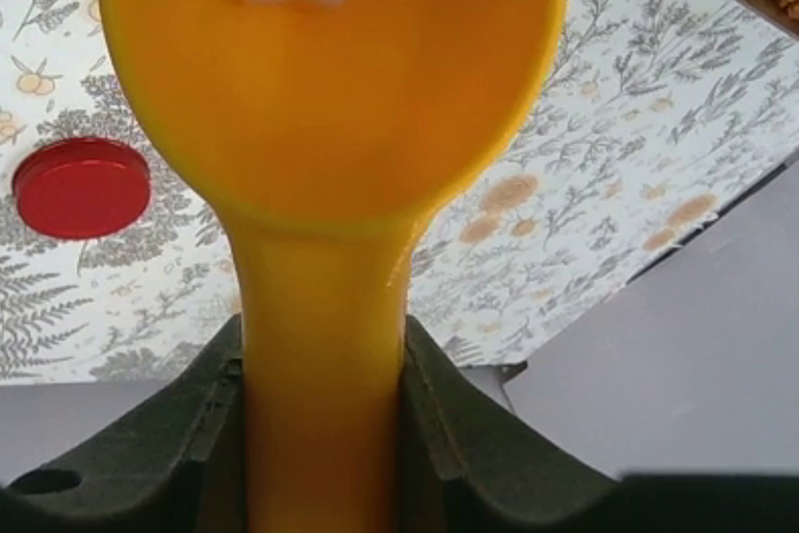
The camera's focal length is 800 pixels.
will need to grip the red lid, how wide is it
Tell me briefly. 6.2 centimetres wide.
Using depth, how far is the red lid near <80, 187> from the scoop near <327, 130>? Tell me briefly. Approximately 29.2 centimetres.
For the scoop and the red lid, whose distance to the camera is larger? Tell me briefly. The red lid, by depth.
